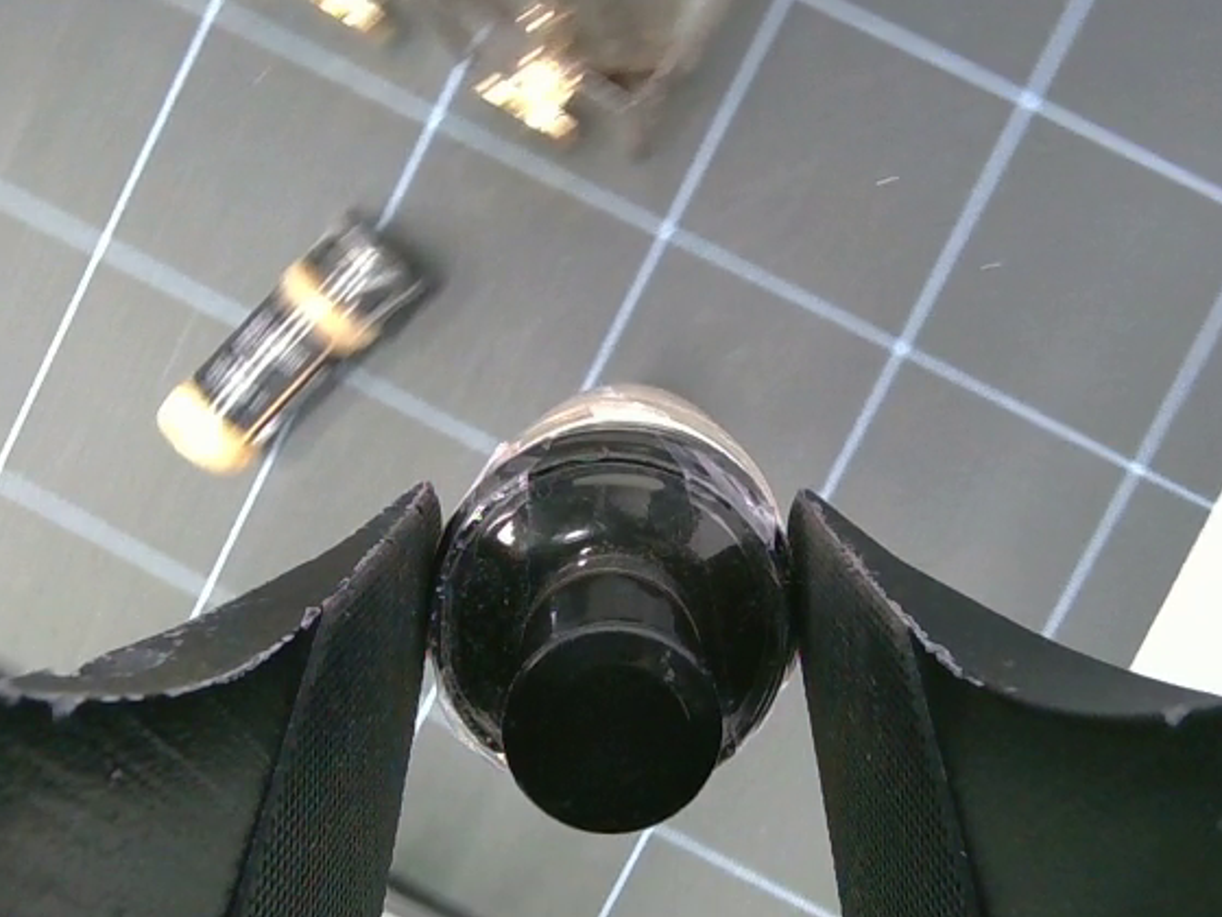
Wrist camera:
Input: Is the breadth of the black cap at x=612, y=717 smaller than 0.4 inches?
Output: nope
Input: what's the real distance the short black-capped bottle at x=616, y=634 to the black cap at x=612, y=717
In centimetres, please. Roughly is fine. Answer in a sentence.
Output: The segment joining the short black-capped bottle at x=616, y=634 and the black cap at x=612, y=717 has a length of 1 centimetre.
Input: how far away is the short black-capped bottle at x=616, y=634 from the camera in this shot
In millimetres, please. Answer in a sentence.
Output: The short black-capped bottle at x=616, y=634 is at a depth of 97 millimetres.
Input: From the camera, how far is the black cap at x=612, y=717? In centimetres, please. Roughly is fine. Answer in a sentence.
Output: The black cap at x=612, y=717 has a depth from the camera of 10 centimetres.
